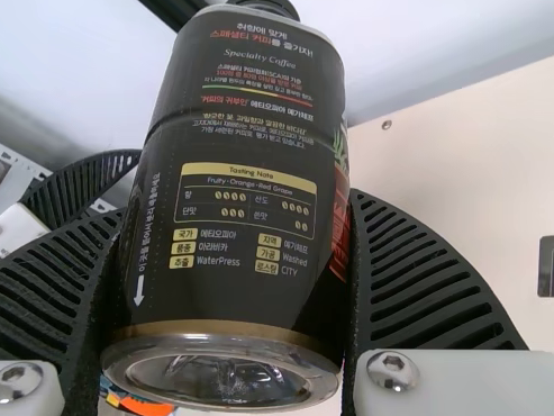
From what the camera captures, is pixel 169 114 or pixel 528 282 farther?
pixel 528 282

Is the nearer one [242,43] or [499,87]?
[242,43]

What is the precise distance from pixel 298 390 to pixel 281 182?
0.160ft

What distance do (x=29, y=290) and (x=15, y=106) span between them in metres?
1.131

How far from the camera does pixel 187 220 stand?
0.302 feet

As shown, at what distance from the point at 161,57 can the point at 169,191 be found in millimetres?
660

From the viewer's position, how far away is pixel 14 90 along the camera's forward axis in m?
0.952

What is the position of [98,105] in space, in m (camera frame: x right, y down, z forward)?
(-0.365, -0.210, 0.890)

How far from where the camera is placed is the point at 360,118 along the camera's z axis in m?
0.670

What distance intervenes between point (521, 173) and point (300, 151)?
1.189 feet

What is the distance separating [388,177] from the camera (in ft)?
1.711

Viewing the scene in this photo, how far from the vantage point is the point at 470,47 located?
51.0 cm

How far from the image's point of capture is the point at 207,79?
0.359 ft

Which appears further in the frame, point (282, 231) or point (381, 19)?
point (381, 19)

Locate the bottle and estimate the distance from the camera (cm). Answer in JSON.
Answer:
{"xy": [230, 191], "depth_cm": 9.5}

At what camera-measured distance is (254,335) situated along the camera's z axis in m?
0.083

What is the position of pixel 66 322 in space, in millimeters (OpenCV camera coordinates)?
(-38, 21, 79)

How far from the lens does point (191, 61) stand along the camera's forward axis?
4.51 inches
